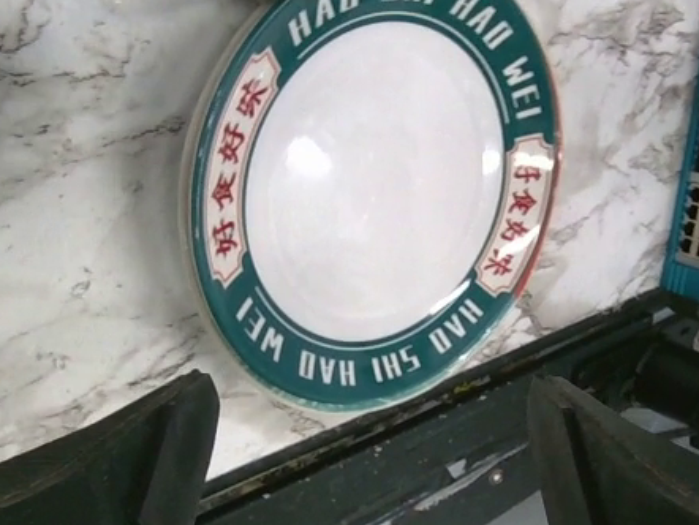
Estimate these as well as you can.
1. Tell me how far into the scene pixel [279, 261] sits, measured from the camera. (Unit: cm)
Looks like 27.1 centimetres.
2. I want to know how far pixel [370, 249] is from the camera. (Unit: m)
About 0.300 metres.
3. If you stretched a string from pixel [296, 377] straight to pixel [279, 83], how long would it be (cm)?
Best guess: 12.4 centimetres.
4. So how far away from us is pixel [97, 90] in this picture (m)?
Roughly 0.232 metres from the viewpoint.
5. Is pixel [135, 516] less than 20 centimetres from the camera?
yes
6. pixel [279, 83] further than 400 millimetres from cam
no
